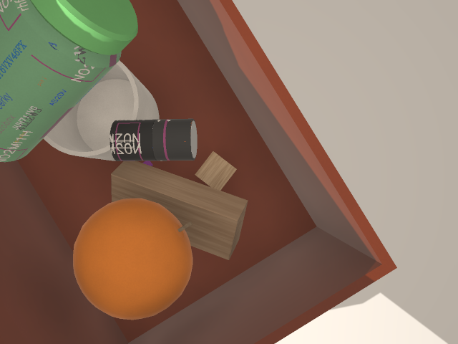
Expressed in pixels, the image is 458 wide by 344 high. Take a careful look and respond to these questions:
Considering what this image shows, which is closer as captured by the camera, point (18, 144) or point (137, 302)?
point (18, 144)

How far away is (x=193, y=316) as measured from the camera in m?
0.345

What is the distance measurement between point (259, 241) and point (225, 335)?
5.45 inches

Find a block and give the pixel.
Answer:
(186, 204)

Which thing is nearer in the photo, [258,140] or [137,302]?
[137,302]

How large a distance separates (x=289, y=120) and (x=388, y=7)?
0.744 ft

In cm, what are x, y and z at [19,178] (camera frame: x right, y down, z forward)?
(-17.3, 0.5, 37.5)

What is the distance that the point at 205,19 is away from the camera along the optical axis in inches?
11.95

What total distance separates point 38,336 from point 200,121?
20.5 centimetres

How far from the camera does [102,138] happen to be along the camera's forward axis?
0.387 meters

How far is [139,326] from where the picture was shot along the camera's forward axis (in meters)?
0.390

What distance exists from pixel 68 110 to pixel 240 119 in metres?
0.170

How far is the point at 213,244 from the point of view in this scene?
1.132 ft

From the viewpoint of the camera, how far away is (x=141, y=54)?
39.2cm

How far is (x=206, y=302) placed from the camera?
1.187ft

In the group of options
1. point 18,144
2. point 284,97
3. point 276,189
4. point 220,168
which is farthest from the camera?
point 276,189

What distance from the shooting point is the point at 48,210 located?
1.281 feet

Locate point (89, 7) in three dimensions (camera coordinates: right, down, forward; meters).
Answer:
(-0.065, -0.077, 0.212)
